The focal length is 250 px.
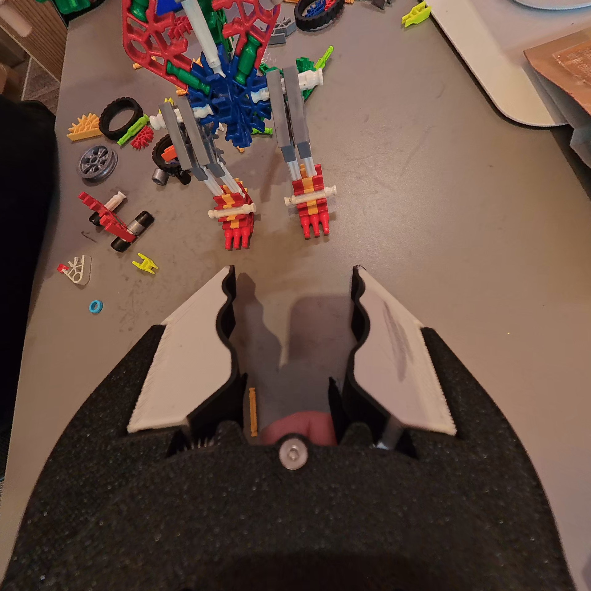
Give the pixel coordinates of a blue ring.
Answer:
(95,306)

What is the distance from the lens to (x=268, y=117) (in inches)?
4.85

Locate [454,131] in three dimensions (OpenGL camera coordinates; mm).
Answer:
(105, 107, -163)

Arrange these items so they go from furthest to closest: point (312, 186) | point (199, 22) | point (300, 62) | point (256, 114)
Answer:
point (300, 62), point (312, 186), point (256, 114), point (199, 22)

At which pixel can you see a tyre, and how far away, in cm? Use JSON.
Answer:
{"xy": [120, 119], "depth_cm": 24.4}

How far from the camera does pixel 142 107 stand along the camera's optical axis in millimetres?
241

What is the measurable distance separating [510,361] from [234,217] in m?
0.177

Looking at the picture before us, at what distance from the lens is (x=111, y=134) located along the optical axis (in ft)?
0.754

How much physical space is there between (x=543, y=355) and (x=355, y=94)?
208 millimetres

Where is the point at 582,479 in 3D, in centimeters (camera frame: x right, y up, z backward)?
(12.4, -8.0, -10.8)

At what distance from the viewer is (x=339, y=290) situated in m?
0.153

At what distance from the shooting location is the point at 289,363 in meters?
0.149

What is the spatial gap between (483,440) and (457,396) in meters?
0.011

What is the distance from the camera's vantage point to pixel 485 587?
3.6cm

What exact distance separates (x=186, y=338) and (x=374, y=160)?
166mm

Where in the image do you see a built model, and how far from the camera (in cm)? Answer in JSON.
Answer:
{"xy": [230, 96], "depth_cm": 10.7}

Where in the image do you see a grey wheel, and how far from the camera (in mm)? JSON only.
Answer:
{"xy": [97, 162], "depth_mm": 227}

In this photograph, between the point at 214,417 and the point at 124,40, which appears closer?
the point at 214,417

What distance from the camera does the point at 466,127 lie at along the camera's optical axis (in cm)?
16.2

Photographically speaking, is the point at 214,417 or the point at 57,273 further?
the point at 57,273

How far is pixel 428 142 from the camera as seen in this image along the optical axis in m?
0.165
